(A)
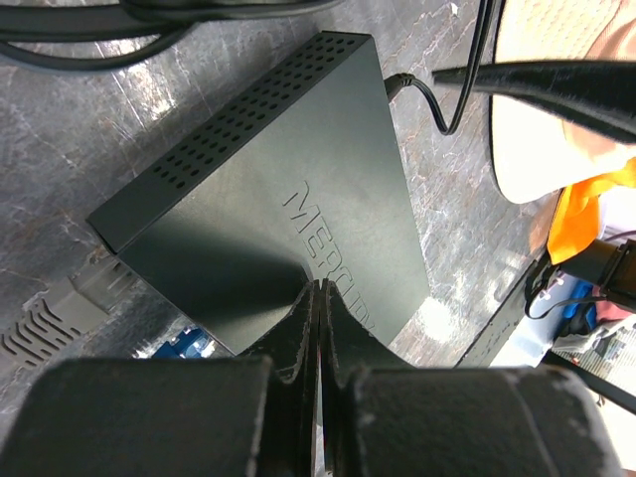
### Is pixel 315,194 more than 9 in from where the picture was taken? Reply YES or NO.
NO

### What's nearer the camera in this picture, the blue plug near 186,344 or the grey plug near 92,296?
When the blue plug near 186,344 and the grey plug near 92,296 are compared by distance to the camera, the closer is the grey plug.

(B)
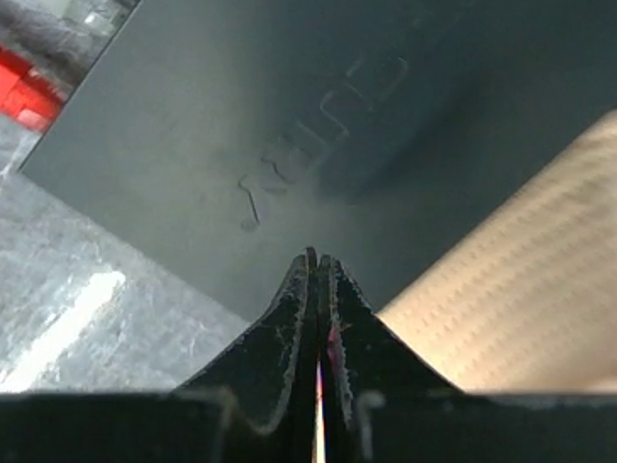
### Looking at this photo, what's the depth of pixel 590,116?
Looking through the camera, pixel 590,116 is about 6.0 in away.

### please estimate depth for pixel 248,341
The estimated depth of pixel 248,341 from the camera is 3.9 in.

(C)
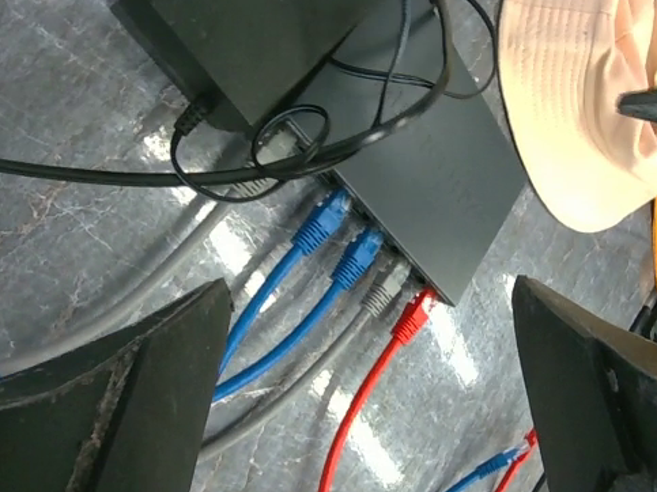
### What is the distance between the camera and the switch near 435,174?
The depth of the switch near 435,174 is 11.0 in.

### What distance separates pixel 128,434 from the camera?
From where the picture was taken, pixel 128,434 is about 3.7 in away.

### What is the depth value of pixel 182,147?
Pixel 182,147 sits 8.7 in from the camera.

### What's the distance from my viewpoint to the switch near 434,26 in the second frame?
The switch near 434,26 in the second frame lies at roughly 5.7 in from the camera.

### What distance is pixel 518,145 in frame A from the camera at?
The distance between the lens and pixel 518,145 in frame A is 11.2 in.

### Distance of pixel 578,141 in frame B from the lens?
The picture puts pixel 578,141 in frame B at a depth of 6.6 in.

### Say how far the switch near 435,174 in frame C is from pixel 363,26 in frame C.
A string stretched from the switch near 435,174 in frame C to pixel 363,26 in frame C would measure 3.4 in.

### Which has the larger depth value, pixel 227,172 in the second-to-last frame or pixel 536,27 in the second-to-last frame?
Between pixel 227,172 in the second-to-last frame and pixel 536,27 in the second-to-last frame, the greater distance from the camera belongs to pixel 227,172 in the second-to-last frame.

